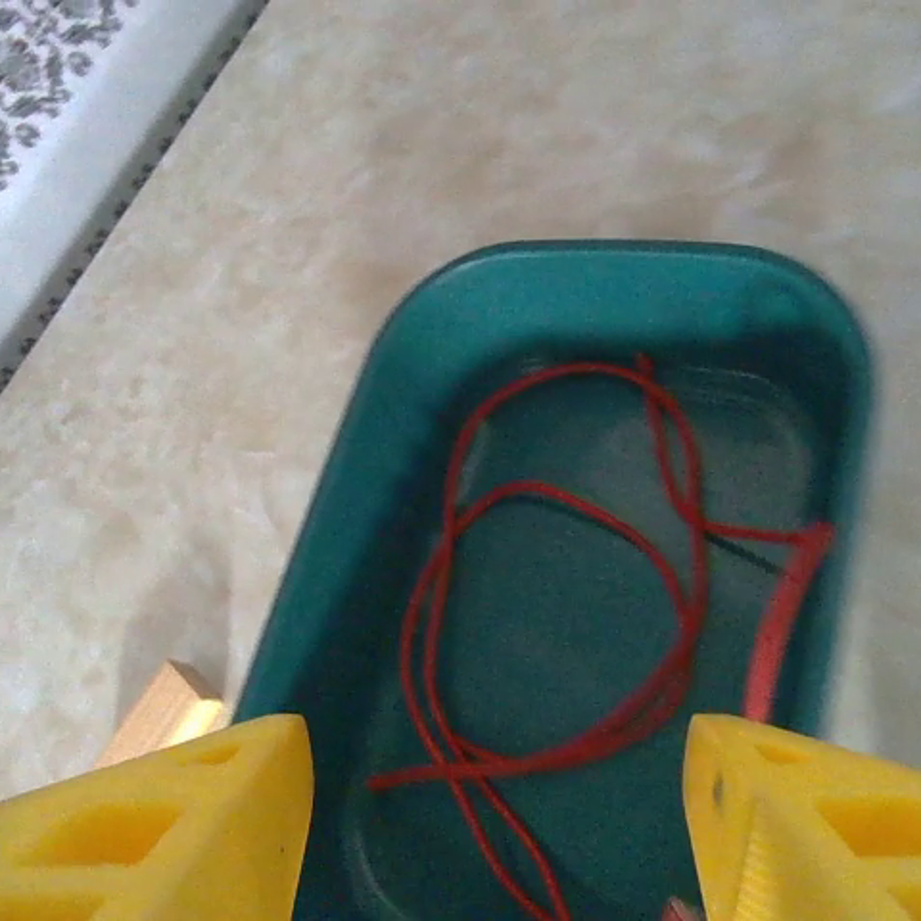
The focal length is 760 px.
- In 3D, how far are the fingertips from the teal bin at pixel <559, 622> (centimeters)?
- ~18.1 cm.
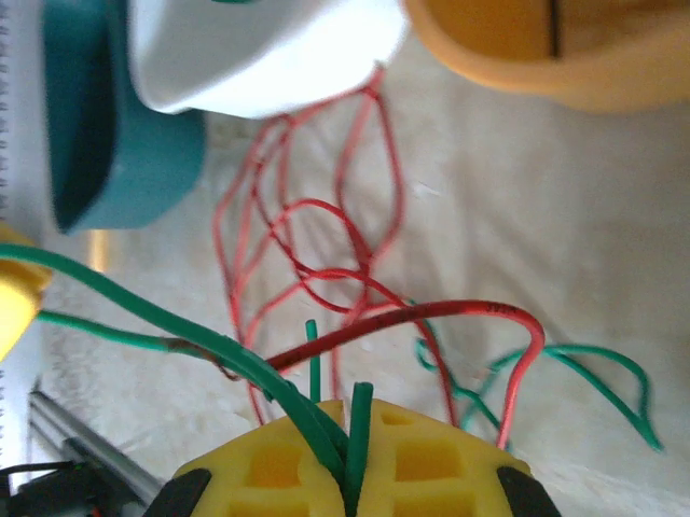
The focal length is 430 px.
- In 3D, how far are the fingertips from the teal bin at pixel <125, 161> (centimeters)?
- ~22.8 cm.
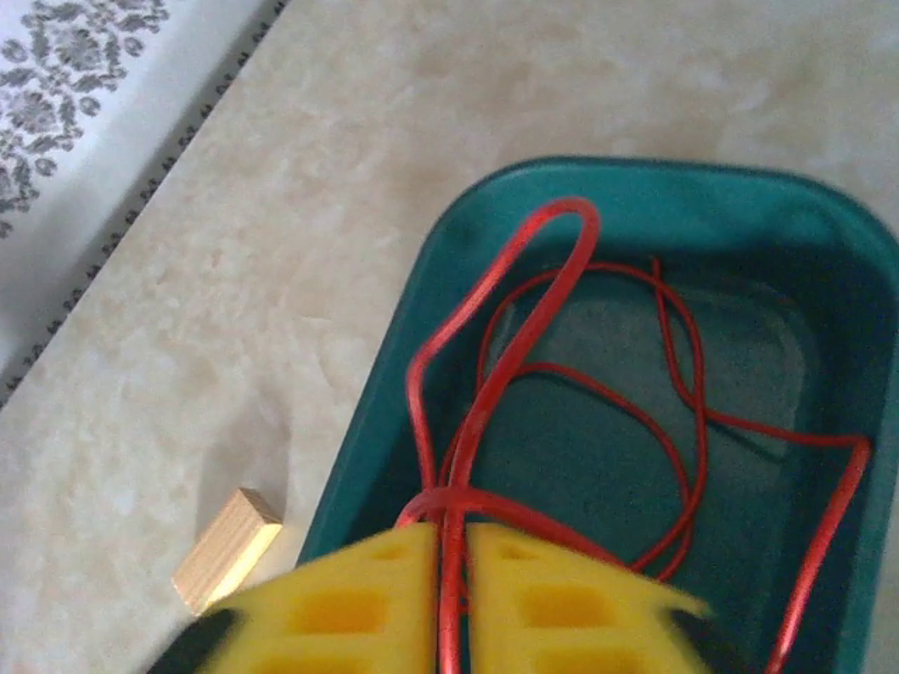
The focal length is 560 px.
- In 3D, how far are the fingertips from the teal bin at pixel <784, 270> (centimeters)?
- ~18.2 cm.
